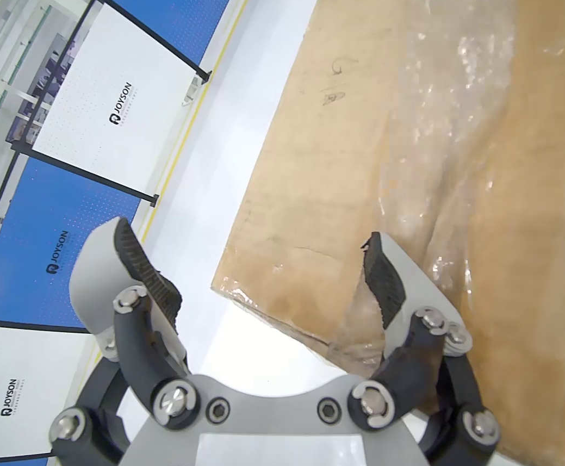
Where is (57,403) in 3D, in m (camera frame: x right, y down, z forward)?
(-2.278, 1.732, 2.422)

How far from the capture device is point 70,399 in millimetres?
2502

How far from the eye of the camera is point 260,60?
205.5 centimetres

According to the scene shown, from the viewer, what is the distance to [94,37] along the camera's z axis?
6.540 feet

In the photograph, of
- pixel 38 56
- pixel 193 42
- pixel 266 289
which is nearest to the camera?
pixel 266 289

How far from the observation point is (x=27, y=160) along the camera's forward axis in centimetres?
190.3

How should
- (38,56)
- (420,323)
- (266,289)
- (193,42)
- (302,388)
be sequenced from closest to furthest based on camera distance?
(420,323)
(266,289)
(302,388)
(193,42)
(38,56)

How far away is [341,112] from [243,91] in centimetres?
226.8

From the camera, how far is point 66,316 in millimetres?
2339

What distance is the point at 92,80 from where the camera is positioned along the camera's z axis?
2058mm

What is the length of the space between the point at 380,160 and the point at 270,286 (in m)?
0.079

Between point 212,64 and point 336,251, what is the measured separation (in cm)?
327.7

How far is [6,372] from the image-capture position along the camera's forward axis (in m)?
2.088

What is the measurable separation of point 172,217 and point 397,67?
233.3 centimetres

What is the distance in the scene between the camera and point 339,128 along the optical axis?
0.434 ft

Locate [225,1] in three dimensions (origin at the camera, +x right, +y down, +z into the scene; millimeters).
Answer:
(-606, -2485, 2635)

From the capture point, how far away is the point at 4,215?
1.917 metres

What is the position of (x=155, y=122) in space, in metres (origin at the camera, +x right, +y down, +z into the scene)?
(-1.255, -1.098, 2.488)

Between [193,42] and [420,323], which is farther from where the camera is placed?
[193,42]

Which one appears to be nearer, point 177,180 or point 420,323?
point 420,323

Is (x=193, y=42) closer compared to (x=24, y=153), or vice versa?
(x=24, y=153)

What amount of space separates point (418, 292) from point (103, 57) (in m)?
2.968

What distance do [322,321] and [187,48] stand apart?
3220 millimetres
